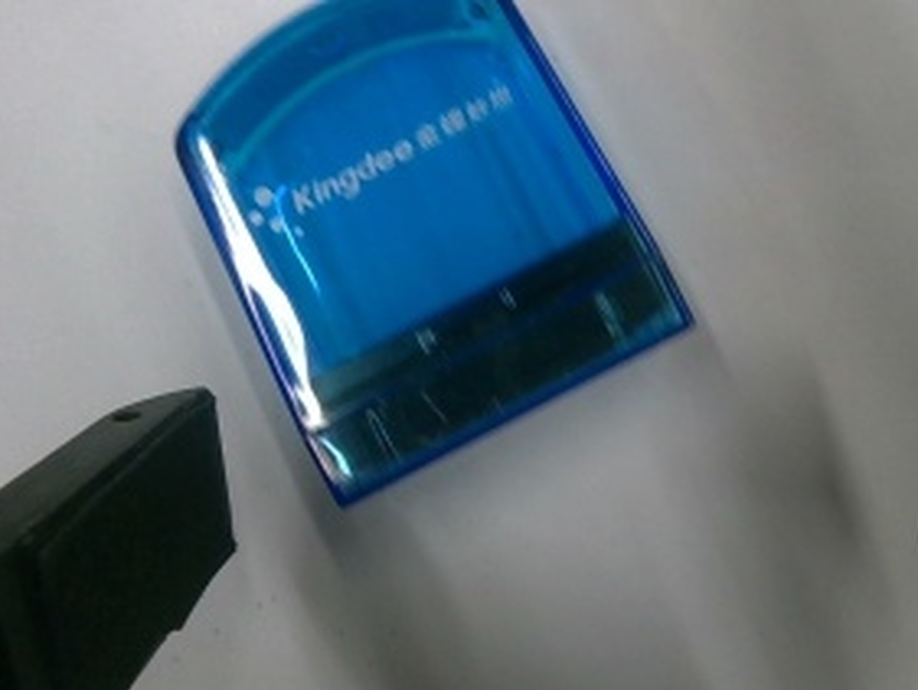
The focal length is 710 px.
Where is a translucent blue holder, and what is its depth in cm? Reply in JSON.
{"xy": [445, 266], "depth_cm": 9.2}
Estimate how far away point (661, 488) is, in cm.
11.1
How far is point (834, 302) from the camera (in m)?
0.111
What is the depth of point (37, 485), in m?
0.063
